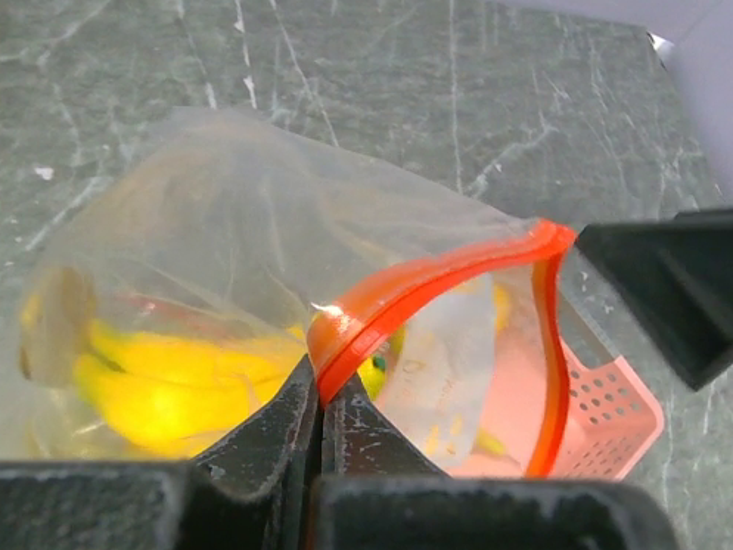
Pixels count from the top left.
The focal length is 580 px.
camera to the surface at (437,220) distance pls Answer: 0.563 meters or so.
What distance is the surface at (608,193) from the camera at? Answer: It's 0.678 meters away.
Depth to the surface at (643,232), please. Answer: Maybe 0.228 meters.
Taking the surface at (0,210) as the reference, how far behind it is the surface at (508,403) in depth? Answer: Looks like 0.074 meters.
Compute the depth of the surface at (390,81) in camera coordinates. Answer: 0.630 meters or so.
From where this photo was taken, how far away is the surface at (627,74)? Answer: Depth: 0.794 meters.
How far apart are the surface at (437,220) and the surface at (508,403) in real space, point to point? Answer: Looks like 0.184 meters.
